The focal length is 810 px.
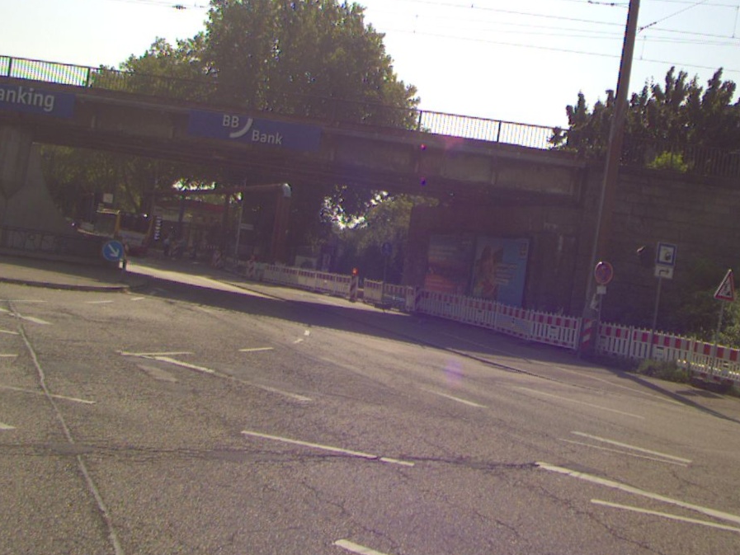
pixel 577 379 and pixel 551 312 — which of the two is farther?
pixel 551 312

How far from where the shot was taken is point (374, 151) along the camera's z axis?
30522 millimetres

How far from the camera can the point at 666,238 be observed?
90.6 ft

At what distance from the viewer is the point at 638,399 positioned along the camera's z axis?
675 inches

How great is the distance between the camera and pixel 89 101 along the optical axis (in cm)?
3129

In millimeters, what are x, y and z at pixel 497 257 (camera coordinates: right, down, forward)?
(4975, -746, 31156)

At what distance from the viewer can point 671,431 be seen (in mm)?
12158

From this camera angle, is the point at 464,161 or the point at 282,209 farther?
the point at 282,209

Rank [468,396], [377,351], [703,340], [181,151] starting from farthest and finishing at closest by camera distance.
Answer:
[181,151], [703,340], [377,351], [468,396]

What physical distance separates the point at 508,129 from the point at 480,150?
1233 mm

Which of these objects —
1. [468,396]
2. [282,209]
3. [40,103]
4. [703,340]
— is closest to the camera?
[468,396]

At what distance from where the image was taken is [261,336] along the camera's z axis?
17.3m

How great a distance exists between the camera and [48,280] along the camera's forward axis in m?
21.8

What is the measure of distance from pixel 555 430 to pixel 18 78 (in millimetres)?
29085

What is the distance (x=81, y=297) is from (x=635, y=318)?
54.7ft

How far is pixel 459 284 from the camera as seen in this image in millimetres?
33592

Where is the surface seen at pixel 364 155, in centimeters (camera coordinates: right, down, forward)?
(-16, -442, 3058)

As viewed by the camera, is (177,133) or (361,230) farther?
(361,230)

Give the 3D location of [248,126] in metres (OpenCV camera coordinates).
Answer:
(-4.36, -5.32, 29.99)

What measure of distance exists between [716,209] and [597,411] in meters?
16.8

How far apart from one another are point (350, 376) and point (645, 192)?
18736 mm

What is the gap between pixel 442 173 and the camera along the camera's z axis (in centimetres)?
3009

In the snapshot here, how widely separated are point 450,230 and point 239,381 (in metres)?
25.3
